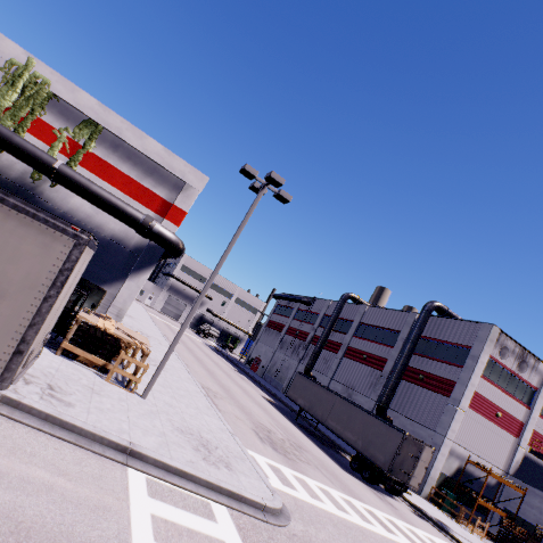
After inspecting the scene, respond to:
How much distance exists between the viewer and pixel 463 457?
102 ft

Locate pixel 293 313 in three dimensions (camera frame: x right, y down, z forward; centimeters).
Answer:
(329, 700, 6111)

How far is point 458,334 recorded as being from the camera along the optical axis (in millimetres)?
34444

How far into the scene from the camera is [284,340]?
194 ft

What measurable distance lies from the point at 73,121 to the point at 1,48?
447 centimetres

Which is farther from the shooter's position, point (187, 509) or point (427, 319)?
point (427, 319)

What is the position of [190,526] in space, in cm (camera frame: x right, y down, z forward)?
(-176, 547, 768)

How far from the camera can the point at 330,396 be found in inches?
1236

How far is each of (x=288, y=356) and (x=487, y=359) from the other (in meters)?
28.3

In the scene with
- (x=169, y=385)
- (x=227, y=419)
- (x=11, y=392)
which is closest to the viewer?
(x=11, y=392)

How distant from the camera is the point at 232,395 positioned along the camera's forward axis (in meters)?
27.4

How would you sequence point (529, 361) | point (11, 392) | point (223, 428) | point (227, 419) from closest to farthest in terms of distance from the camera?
1. point (11, 392)
2. point (223, 428)
3. point (227, 419)
4. point (529, 361)

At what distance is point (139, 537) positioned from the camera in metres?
6.38

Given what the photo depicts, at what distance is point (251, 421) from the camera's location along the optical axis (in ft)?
71.7

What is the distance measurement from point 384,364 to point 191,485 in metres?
33.3

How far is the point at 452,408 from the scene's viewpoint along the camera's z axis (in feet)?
101

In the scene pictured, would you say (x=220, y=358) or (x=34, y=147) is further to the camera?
(x=220, y=358)

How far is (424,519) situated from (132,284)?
22210 millimetres

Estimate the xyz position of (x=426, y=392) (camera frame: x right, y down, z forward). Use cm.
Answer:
(1349, 1069, 3377)

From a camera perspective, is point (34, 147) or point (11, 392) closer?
point (11, 392)

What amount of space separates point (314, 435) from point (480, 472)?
1385cm

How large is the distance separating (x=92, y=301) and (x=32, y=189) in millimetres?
6496

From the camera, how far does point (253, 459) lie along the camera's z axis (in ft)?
45.3
